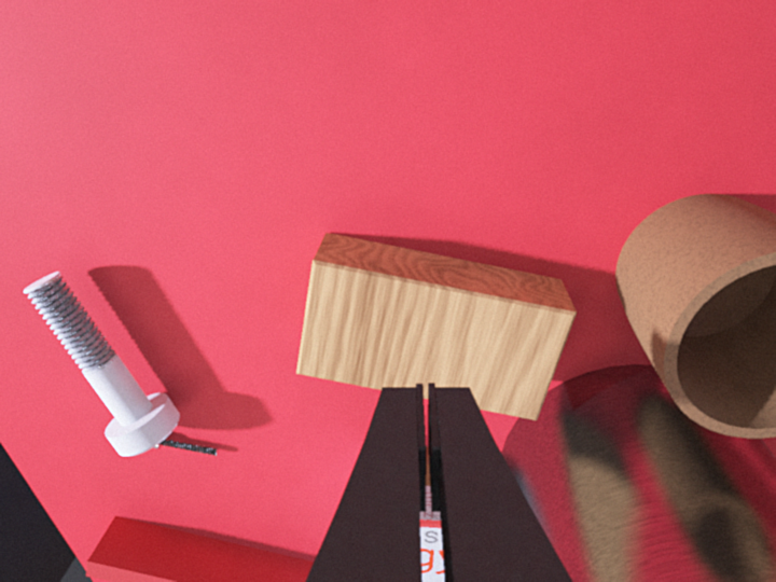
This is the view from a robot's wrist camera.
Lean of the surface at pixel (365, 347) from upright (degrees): 90 deg
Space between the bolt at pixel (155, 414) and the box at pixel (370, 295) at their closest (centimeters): 5 centimetres
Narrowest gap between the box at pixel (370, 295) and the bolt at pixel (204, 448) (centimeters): 6 centimetres
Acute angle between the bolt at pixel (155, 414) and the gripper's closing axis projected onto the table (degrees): 68 deg
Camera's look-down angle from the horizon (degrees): 64 deg
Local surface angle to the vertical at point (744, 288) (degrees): 90 deg
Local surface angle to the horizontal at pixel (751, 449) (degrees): 90 deg
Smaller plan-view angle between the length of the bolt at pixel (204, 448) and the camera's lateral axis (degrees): 11 deg
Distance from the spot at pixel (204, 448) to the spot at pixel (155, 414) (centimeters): 3 centimetres
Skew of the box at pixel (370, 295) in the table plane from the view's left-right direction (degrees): 11 deg
